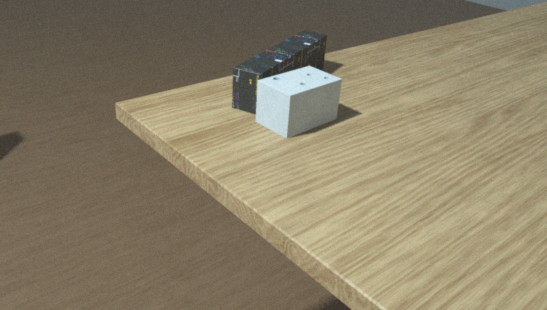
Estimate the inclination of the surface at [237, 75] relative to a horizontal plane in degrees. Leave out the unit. 90
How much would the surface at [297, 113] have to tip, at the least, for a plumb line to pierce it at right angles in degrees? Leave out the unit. 90
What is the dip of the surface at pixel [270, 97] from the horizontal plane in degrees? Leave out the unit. 90
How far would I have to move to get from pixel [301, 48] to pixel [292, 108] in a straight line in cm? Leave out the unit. 20
